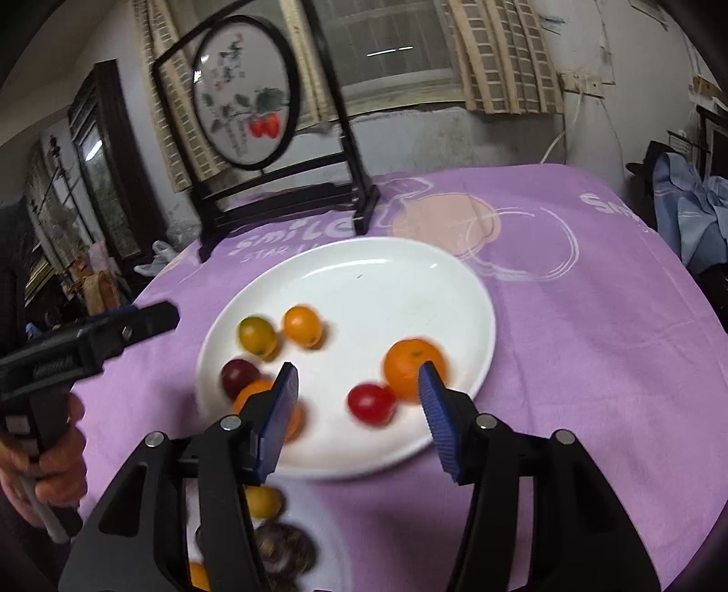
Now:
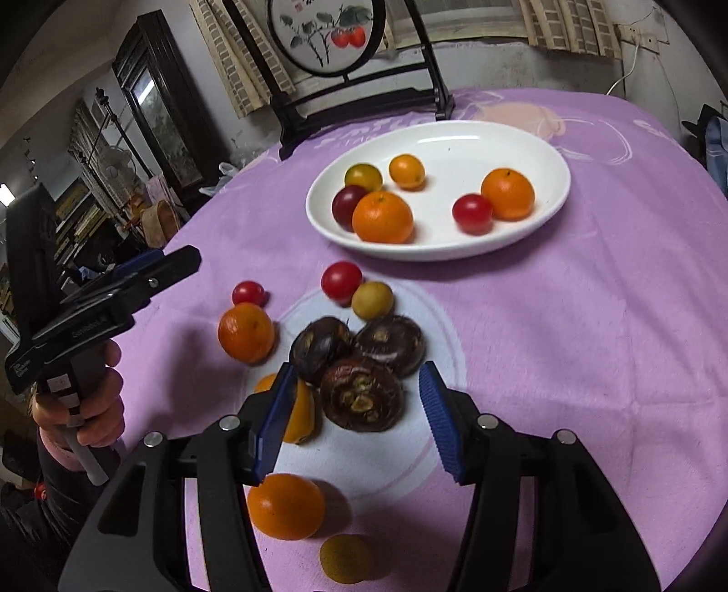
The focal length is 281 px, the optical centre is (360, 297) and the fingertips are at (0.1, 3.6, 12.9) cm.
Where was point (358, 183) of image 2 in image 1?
[249, 348]
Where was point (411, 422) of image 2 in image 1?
out of view
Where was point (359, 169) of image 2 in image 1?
[251, 323]
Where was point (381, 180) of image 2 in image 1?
[275, 336]
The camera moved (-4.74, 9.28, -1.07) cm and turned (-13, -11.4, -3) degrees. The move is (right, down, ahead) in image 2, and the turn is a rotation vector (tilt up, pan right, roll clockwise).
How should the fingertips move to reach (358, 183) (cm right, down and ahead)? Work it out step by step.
Same point in image 1: (249, 348)
Lens distortion: too large to triangulate
Estimated depth ≈ 25.1 cm
Right of the camera ≈ -0.2 cm
Down from the camera ≈ -10.8 cm
Offset = (right, down, depth) - fingertips = (-0.2, -10.8, 25.1) - (0.1, 3.6, 12.9) = (-0.3, -14.4, 12.2) cm
Between the fingers? no
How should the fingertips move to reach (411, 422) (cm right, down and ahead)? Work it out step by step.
Same point in image 1: out of view, so can't triangulate
Estimated depth ≈ 13.6 cm
Right of the camera ≈ 2.7 cm
Down from the camera ≈ 6.6 cm
Offset = (right, down, depth) - fingertips = (2.7, 6.6, 13.6) - (0.1, 3.6, 12.9) = (2.6, 3.0, 0.7) cm
Between the fingers? no
